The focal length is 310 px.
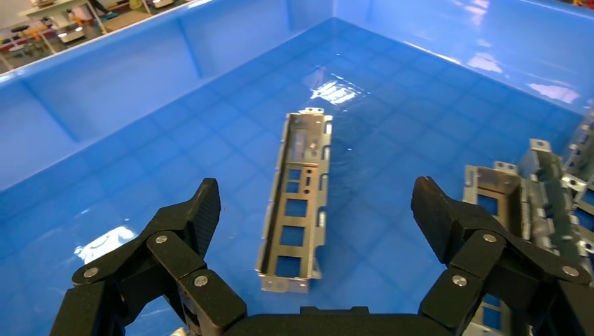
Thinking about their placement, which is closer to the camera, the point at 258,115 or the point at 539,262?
the point at 539,262

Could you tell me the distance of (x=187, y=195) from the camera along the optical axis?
221mm

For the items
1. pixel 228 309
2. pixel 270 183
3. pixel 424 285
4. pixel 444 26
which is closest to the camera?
pixel 228 309

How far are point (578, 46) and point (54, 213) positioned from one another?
410 millimetres

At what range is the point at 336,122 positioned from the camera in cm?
25.8

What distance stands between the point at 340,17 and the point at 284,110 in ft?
0.584

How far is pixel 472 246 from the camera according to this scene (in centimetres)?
9.8

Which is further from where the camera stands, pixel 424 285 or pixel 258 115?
pixel 258 115

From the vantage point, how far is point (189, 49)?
0.904 ft

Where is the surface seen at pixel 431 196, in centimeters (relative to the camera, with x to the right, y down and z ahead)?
(6.0, 1.1, 13.7)

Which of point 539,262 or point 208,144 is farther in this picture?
point 208,144

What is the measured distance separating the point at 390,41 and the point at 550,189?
0.227 m

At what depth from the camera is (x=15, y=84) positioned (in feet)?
0.679

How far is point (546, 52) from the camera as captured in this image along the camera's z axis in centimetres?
24.6

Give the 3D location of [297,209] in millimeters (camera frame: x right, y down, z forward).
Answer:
(0, 26, 206)

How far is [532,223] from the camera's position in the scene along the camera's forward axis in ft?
0.528

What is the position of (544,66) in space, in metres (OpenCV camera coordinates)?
(0.206, -0.088, 0.252)

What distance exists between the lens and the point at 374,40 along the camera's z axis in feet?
1.099

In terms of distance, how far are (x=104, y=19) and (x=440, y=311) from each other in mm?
4074

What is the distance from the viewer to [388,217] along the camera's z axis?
201 mm

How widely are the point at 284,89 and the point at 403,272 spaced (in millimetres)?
193

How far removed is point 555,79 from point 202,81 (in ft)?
1.023

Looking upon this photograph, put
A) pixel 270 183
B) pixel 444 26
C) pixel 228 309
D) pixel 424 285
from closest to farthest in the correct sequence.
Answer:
pixel 228 309, pixel 424 285, pixel 270 183, pixel 444 26
